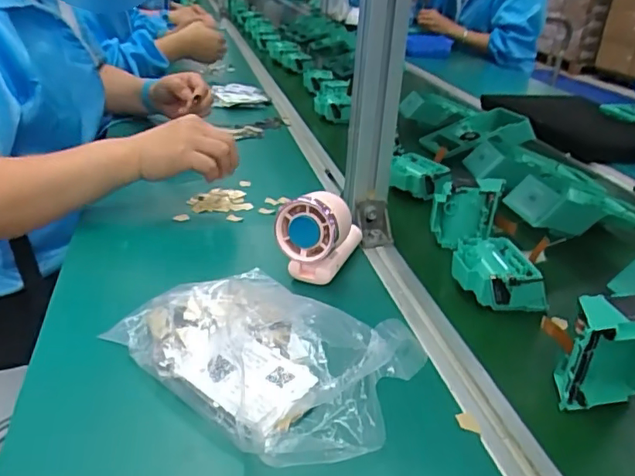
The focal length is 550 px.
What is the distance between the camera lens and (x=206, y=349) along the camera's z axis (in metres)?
0.400

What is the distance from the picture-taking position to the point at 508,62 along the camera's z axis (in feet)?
6.310

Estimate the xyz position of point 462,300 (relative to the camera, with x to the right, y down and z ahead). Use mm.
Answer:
(143, 62, 538)

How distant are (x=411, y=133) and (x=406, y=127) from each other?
16 mm

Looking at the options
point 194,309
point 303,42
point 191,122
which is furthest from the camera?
point 303,42

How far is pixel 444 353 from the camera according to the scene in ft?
1.421

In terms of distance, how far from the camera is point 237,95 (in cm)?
111.2

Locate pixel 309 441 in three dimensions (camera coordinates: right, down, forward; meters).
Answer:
(-0.005, 0.130, 0.350)

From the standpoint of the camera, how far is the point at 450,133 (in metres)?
0.937

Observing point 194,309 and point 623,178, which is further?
point 623,178

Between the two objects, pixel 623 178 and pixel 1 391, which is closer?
pixel 623 178

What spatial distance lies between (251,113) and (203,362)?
750mm

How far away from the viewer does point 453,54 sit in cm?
200.0

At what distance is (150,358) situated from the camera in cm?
40.3

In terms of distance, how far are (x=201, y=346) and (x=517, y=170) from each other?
1.674 ft

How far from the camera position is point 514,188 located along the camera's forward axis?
685mm

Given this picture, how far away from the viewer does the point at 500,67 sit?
195.0cm

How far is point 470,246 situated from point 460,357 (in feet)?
0.458

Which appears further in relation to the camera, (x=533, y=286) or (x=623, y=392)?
(x=533, y=286)

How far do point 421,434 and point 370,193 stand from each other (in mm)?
308

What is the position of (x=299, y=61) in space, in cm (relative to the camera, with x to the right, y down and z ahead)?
(-4.7, -47.0, 145.8)

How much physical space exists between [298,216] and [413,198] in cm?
28.2

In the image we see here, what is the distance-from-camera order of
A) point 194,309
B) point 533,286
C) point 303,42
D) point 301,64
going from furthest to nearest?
point 303,42, point 301,64, point 533,286, point 194,309
